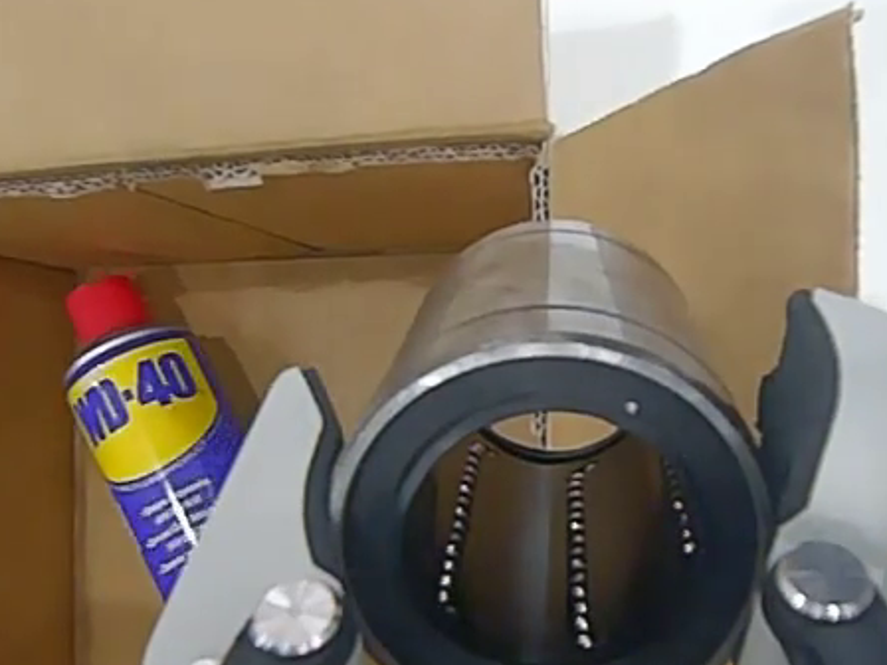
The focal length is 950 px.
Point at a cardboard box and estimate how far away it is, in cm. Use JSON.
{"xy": [210, 22], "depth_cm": 29.0}
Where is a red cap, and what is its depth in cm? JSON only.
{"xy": [105, 305], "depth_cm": 42.6}
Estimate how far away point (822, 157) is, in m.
0.174
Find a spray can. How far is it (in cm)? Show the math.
Pixel: (141, 392)
Edges: (94, 456), (218, 394)
Apparent size = sqrt((218 - 94)**2 + (456 - 394)**2) = 139 px
True size ~ 5.8 cm
Distance = focal length * true size / apparent size = 950 * 5.8 / 139 = 39.6 cm
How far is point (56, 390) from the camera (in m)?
0.478
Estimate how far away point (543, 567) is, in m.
0.123
